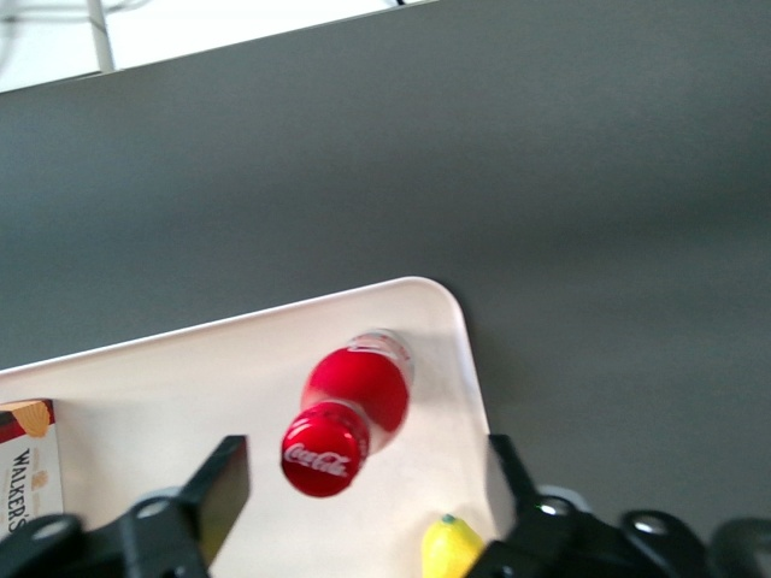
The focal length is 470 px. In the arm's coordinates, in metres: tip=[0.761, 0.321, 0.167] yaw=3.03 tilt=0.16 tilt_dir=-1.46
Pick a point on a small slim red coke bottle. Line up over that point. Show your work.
Small slim red coke bottle: at (348, 417)
Where the gripper would land: (361, 449)
Error right in the picture ≈ -0.004 m
Error up in the picture ≈ 0.011 m
Picture right, in the arm's axes = (cos(yaw), sin(yaw)) = (cos(3.03), sin(3.03)) = (-0.994, 0.111)
Picture up, in the arm's axes = (-sin(yaw), cos(yaw)) = (-0.111, -0.994)
Move = error right × picture right + error up × picture up = -0.004 × (-0.994, 0.111) + 0.011 × (-0.111, -0.994) = (0.003, -0.011) m
Goal = tip + move = (0.761, 0.321) + (0.003, -0.011) = (0.764, 0.310) m
Distance to move = √(0.003² + (-0.011)²) = 0.011 m
Lined up before the move (within 0.02 m)? 0.011 < 0.02, so yes
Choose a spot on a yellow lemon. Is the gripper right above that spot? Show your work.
Yellow lemon: at (449, 549)
Where the gripper would land: (361, 449)
Error right in the picture ≈ 0.038 m
Error up in the picture ≈ -0.105 m
Picture right, in the arm's axes = (cos(yaw), sin(yaw)) = (cos(3.03), sin(3.03)) = (-0.994, 0.111)
Picture up, in the arm's axes = (-sin(yaw), cos(yaw)) = (-0.111, -0.994)
Move = error right × picture right + error up × picture up = 0.038 × (-0.994, 0.111) + (-0.105) × (-0.111, -0.994) = (-0.026, 0.109) m
Goal = tip + move = (0.761, 0.321) + (-0.026, 0.109) = (0.735, 0.430) m
Distance to move = √((-0.026)² + 0.109²) = 0.112 m
Lined up (within 0.02 m)? 0.112 ≥ 0.02, so no
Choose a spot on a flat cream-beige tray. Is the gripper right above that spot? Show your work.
Flat cream-beige tray: at (181, 375)
Where the gripper would land: (361, 449)
Error right in the picture ≈ -0.150 m
Error up in the picture ≈ 0.000 m
Picture right, in the arm's axes = (cos(yaw), sin(yaw)) = (cos(3.03), sin(3.03)) = (-0.994, 0.111)
Picture up, in the arm's axes = (-sin(yaw), cos(yaw)) = (-0.111, -0.994)
Move = error right × picture right + error up × picture up = -0.150 × (-0.994, 0.111) + 0.000 × (-0.111, -0.994) = (0.149, -0.017) m
Goal = tip + move = (0.761, 0.321) + (0.149, -0.017) = (0.910, 0.304) m
Distance to move = √(0.149² + (-0.017)²) = 0.150 m
Lined up (within 0.02 m)? 0.150 ≥ 0.02, so no
